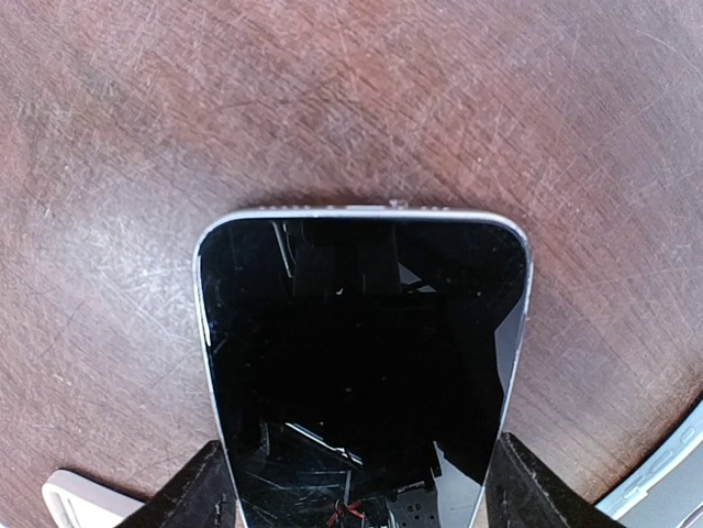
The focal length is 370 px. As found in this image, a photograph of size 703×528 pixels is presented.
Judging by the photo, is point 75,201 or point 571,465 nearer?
point 75,201

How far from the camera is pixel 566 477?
10.2 centimetres

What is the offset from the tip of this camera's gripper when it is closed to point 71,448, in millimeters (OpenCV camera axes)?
(-106, 14, 4)

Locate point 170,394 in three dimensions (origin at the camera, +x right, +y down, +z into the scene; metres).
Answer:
(-0.050, 0.036, 0.088)

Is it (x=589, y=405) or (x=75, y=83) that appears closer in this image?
(x=75, y=83)

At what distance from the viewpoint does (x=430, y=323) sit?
77 mm

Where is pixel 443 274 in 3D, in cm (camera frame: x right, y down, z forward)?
(1.7, 0.3, 7.4)

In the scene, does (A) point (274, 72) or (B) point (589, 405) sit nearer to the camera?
(A) point (274, 72)

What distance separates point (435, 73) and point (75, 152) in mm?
85

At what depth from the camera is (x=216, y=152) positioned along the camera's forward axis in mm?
72

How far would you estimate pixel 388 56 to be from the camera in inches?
2.65

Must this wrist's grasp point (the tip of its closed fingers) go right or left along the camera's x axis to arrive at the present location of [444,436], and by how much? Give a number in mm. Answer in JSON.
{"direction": "right", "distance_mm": 20}

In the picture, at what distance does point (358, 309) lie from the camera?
76 mm

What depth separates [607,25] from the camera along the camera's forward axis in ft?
0.209

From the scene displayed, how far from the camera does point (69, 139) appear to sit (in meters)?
0.069

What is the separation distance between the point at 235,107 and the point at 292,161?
0.055 ft

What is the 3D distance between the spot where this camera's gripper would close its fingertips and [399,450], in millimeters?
13

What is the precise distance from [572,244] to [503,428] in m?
0.054

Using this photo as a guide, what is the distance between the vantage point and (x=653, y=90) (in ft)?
0.223

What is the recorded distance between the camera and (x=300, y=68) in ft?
0.222

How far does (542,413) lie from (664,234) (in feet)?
0.201

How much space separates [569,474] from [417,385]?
8.0 centimetres

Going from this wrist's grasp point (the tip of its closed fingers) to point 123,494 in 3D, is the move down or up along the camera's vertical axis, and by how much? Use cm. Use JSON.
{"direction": "down", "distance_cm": 3.3}

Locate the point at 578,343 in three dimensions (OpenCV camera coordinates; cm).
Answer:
(5.9, 2.2, 8.6)

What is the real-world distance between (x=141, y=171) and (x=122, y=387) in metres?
0.061
